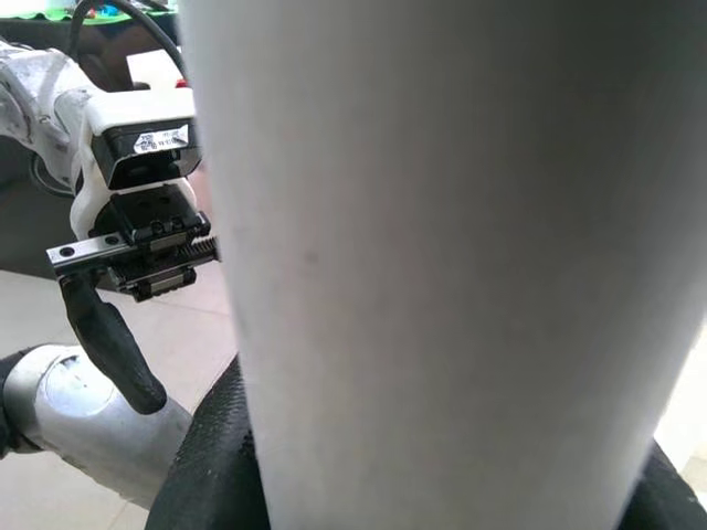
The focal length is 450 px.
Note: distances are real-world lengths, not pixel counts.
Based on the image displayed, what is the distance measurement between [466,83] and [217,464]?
0.188ft

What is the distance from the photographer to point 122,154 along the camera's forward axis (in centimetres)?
18.2

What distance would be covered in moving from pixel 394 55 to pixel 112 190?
0.201 m

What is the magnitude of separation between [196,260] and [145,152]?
0.223ft

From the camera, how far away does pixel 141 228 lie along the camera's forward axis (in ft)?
0.701

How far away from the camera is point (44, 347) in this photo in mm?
317

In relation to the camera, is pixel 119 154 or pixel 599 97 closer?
pixel 599 97

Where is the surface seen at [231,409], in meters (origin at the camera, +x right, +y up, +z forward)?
(-0.019, -0.023, 0.068)

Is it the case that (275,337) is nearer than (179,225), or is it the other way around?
(275,337)

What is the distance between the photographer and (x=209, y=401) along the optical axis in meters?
0.070

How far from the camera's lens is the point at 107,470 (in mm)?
309

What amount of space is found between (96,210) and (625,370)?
0.236m

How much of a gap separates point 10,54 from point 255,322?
302 millimetres

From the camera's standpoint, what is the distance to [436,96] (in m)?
0.043

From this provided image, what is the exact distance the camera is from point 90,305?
0.771 feet

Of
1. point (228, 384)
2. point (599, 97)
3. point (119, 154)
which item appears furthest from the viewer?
point (119, 154)

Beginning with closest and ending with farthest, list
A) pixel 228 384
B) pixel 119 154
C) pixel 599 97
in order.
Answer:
pixel 599 97, pixel 228 384, pixel 119 154

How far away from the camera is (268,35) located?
4.4 cm

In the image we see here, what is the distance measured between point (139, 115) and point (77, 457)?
9.84 inches

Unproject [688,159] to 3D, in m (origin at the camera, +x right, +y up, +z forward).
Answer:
(0.033, 0.010, 0.044)

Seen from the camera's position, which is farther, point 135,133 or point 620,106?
point 135,133

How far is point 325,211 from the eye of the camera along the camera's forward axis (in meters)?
0.049

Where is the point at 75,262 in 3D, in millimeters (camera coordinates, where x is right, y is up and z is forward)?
(-131, -1, 208)
